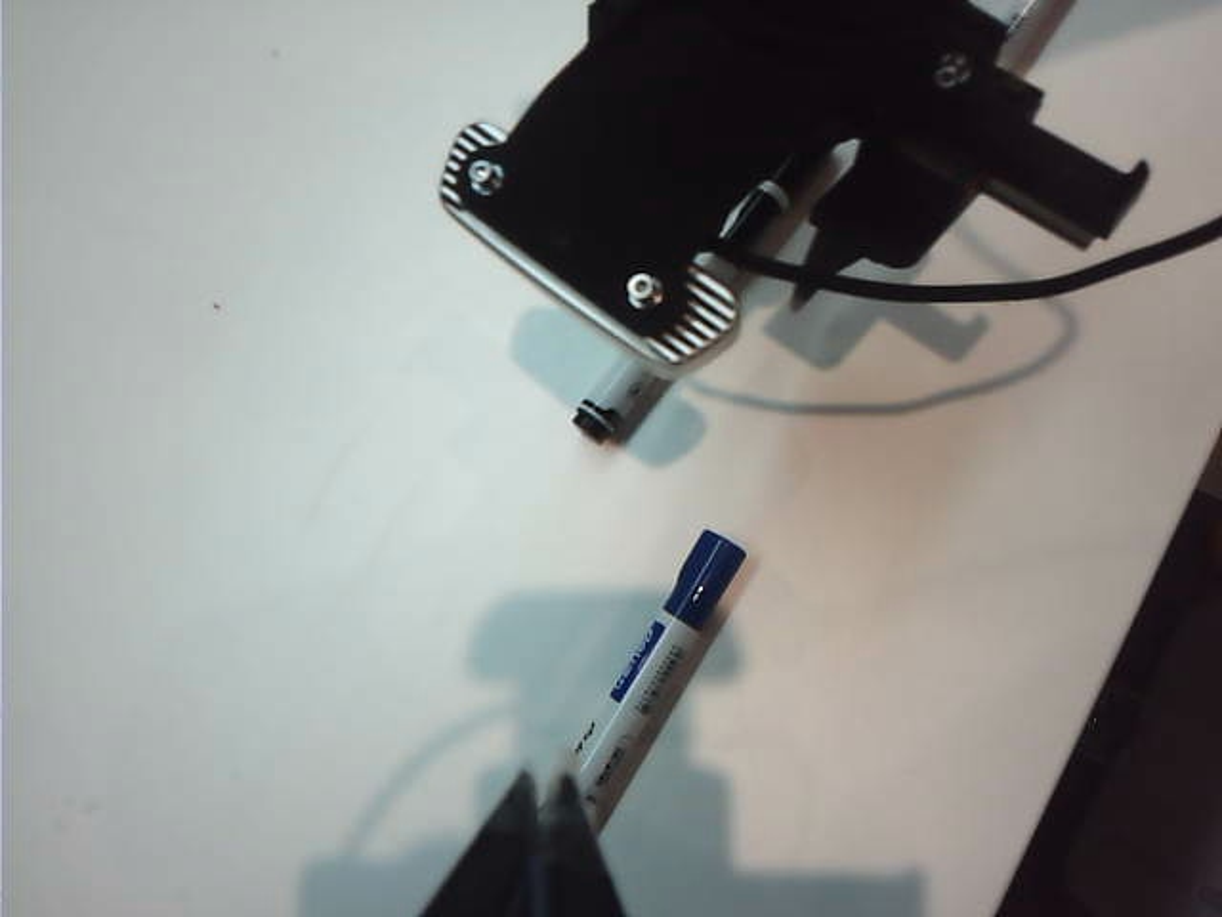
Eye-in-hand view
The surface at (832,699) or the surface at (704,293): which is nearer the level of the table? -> The surface at (832,699).
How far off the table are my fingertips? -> 202 mm.
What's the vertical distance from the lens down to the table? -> 301 mm.
